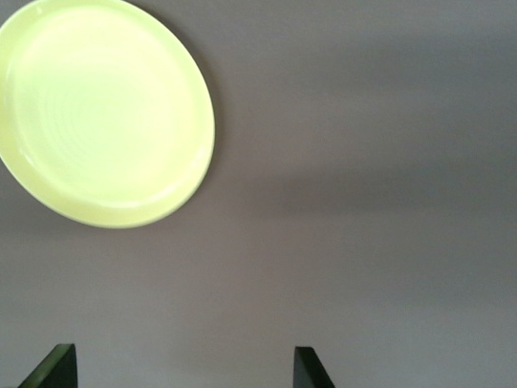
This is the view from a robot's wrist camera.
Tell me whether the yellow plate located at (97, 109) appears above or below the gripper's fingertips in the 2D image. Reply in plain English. In the 2D image, the yellow plate located at (97, 109) is above the gripper's fingertips.
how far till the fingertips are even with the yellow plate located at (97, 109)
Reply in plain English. 15.3 centimetres more.
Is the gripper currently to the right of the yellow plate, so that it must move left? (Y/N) Y
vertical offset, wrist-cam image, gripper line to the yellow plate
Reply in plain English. The yellow plate is 13.4 centimetres up.
